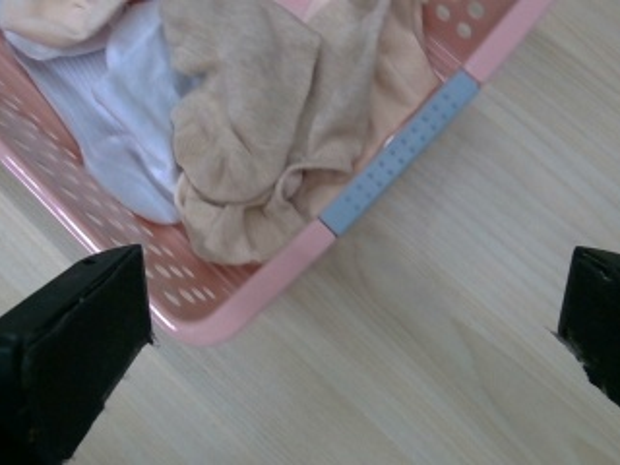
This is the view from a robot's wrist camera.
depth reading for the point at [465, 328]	22.5 centimeters
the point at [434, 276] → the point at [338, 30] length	14.9 centimeters
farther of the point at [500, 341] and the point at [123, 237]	the point at [500, 341]
